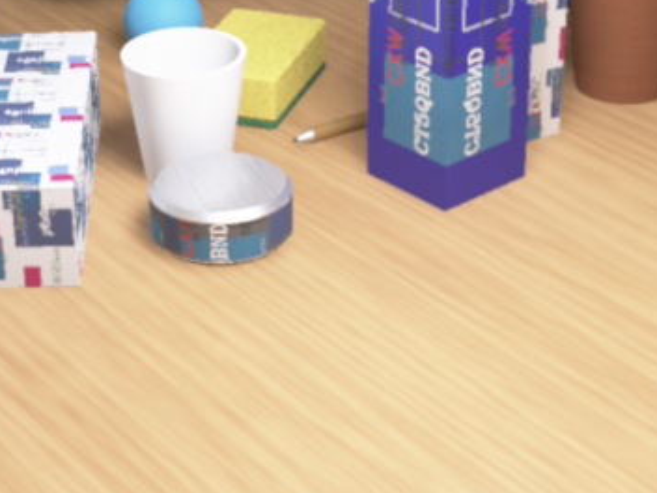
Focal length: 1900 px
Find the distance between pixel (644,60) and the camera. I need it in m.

1.266 m.

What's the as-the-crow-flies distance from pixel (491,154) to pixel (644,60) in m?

0.164 m.

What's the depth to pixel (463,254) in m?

1.110 m.

